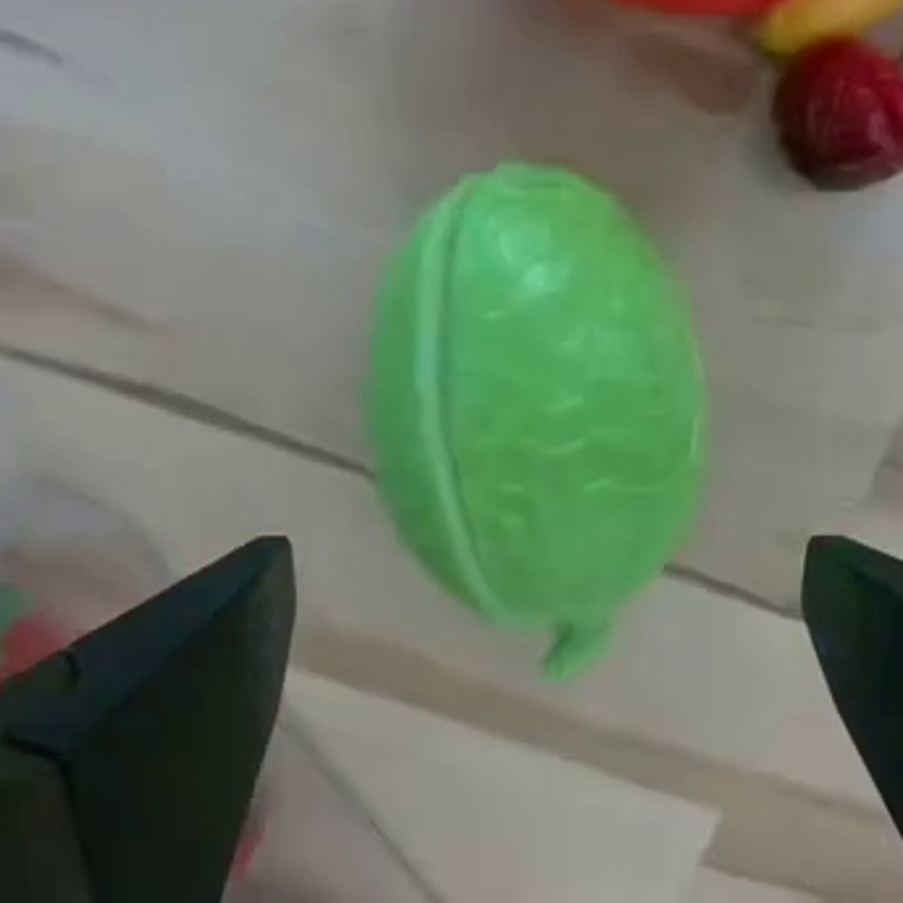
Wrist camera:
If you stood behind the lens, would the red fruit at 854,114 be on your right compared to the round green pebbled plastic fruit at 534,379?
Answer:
Yes.
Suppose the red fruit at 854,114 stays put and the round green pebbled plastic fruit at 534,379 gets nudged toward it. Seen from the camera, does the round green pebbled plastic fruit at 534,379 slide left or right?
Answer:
Right.
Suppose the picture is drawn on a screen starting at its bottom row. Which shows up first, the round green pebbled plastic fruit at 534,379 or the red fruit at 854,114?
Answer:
The round green pebbled plastic fruit.
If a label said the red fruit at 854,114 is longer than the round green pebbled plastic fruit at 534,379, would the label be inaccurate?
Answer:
Yes.
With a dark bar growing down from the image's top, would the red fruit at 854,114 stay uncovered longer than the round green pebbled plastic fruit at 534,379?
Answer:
No.
